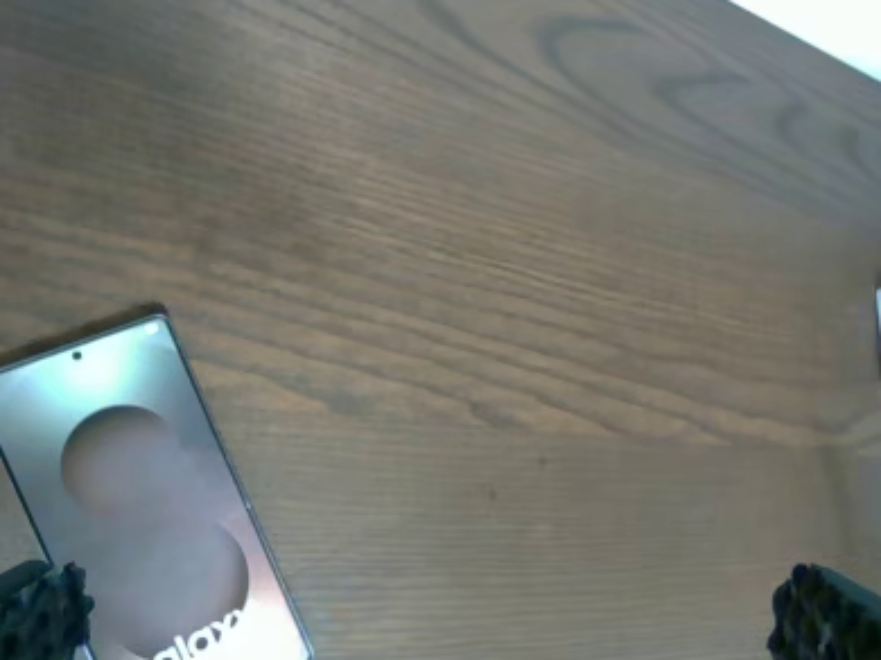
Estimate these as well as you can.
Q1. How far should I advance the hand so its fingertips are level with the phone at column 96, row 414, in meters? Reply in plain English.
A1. Moving straight along its axis, the tool tip reaches the level of the phone at column 96, row 414 after 0.175 meters.

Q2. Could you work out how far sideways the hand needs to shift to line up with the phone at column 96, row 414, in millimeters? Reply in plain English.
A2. The horizontal offset in the image from the tool tip to the phone at column 96, row 414 is 131 millimeters left.

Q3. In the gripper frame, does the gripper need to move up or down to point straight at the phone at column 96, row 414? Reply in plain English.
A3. To aim directly at the phone at column 96, row 414, the end effector must shift, in its own frame, down.

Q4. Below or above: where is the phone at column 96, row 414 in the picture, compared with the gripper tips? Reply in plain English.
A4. The phone at column 96, row 414 appears above the gripper tips in the picture.

